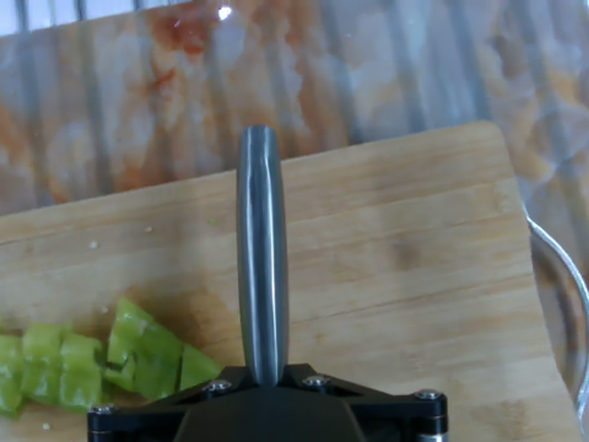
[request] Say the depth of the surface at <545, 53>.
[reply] Approximately 35.9 cm
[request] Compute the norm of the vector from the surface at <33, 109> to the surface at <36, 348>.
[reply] Approximately 15.9 cm
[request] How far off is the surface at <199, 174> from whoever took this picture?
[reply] Approximately 35.2 cm
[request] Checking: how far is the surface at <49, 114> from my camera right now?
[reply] Approximately 36.1 cm
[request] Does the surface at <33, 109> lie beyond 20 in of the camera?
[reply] No
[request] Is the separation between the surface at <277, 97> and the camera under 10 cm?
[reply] No
